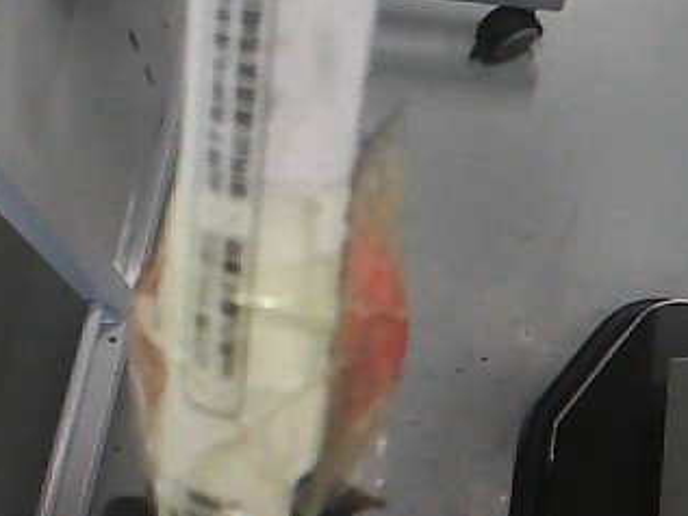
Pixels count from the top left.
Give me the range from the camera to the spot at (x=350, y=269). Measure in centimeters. 10.1 centimeters
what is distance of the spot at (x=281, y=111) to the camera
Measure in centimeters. 8.3 centimeters
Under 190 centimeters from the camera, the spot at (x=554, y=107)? yes
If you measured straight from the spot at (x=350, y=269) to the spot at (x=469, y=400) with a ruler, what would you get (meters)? 0.957 meters
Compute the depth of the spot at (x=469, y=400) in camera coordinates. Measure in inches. 41.0 inches
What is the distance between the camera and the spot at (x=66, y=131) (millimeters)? 508 millimeters
